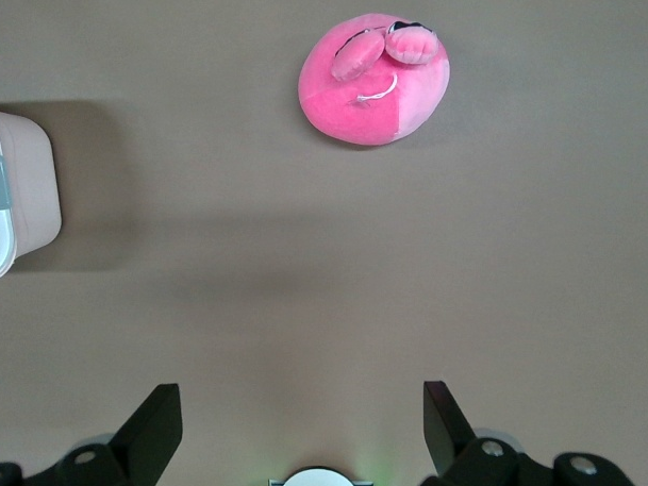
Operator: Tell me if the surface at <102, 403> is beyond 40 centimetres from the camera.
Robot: yes
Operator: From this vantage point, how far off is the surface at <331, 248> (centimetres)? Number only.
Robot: 63.8
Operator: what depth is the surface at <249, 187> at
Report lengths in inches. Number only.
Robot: 24.5
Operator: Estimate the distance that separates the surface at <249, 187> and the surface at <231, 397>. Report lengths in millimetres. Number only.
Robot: 359
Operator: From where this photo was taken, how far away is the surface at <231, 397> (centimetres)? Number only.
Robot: 70.3
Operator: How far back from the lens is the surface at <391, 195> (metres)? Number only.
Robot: 0.616
